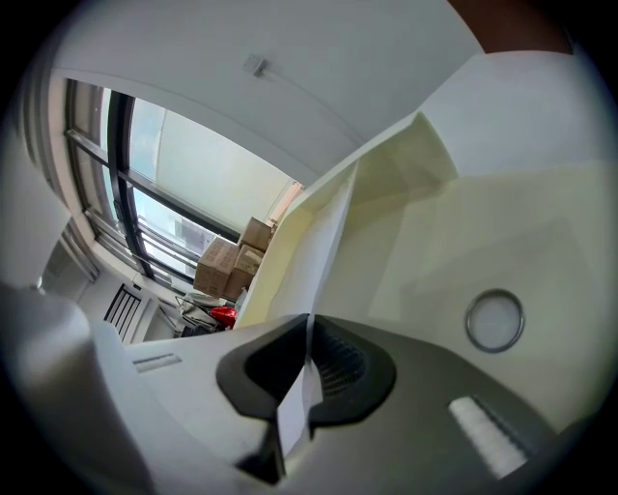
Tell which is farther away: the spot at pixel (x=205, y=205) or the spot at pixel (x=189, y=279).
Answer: The spot at pixel (x=189, y=279).
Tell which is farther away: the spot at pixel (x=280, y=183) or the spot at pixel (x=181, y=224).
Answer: The spot at pixel (x=181, y=224).
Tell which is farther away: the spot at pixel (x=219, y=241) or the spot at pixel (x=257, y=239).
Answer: The spot at pixel (x=257, y=239).
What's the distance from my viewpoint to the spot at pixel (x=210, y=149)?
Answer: 0.864 m.
